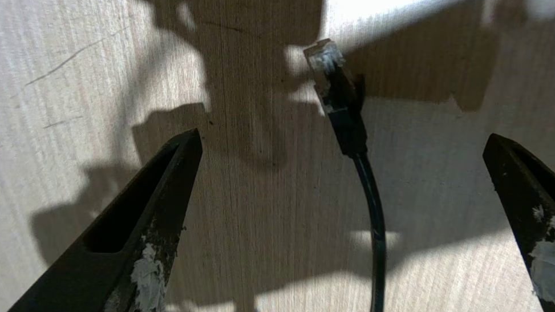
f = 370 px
(1) Which is closer: the spot at pixel column 371, row 253, the spot at pixel column 295, row 4?
Solution: the spot at pixel column 295, row 4
(2) How far is the spot at pixel column 182, row 283 from the spot at pixel column 307, row 291?
Solution: roughly 7.2 centimeters
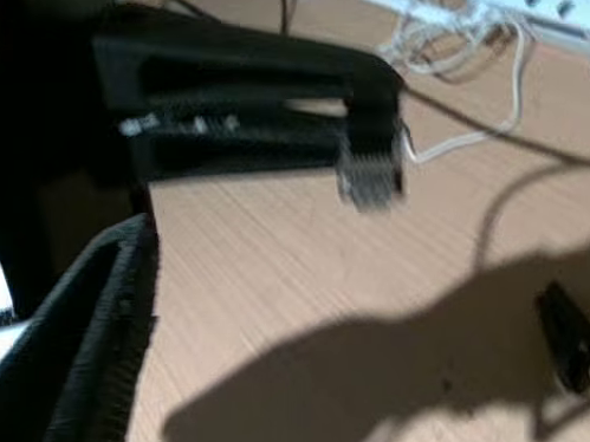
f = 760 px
(3) Which is closer: the spot at pixel column 105, row 53, the spot at pixel column 278, row 349?
Solution: the spot at pixel column 105, row 53
(4) How far is the spot at pixel column 216, row 225 from the spot at pixel column 105, row 53?
Solution: roughly 50.1 centimeters
